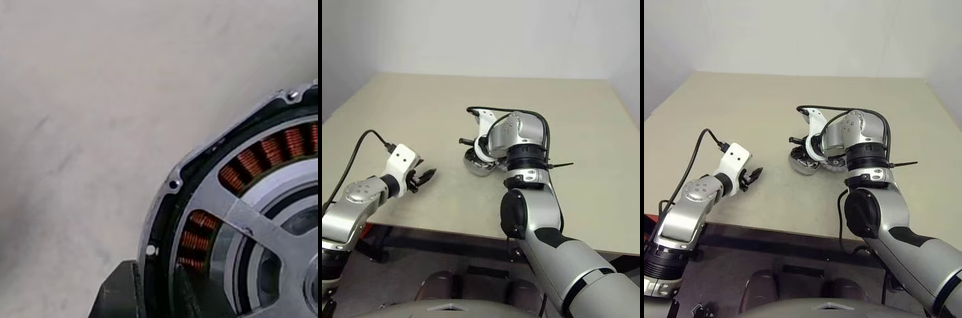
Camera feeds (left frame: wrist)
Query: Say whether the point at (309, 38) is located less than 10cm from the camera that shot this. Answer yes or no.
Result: no
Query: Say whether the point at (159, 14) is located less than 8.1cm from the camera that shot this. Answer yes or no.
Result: no
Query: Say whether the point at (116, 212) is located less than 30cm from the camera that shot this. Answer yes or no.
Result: yes
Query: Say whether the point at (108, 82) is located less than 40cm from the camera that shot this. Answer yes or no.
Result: yes
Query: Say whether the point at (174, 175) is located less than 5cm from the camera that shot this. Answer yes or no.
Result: no
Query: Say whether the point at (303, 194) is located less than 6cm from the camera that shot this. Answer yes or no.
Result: no
